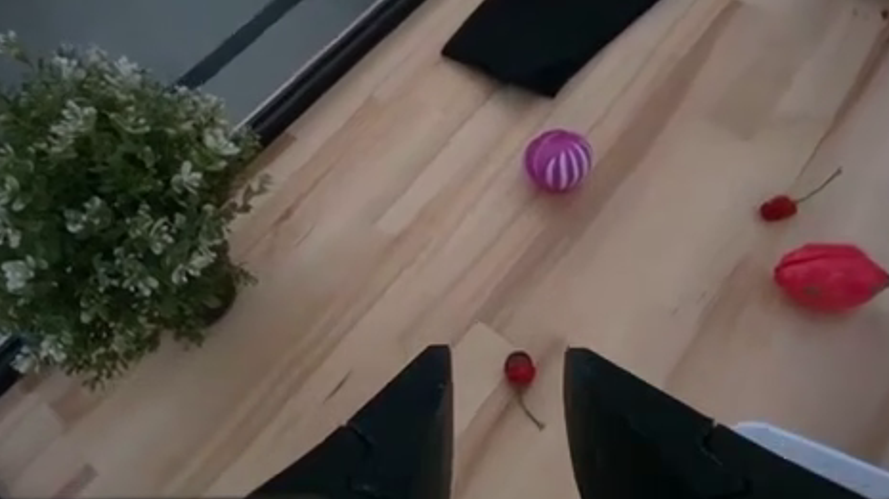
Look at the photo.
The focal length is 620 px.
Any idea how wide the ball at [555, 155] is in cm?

5.2 centimeters, roughly.

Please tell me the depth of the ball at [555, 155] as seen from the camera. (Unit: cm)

47.7 centimeters or so.

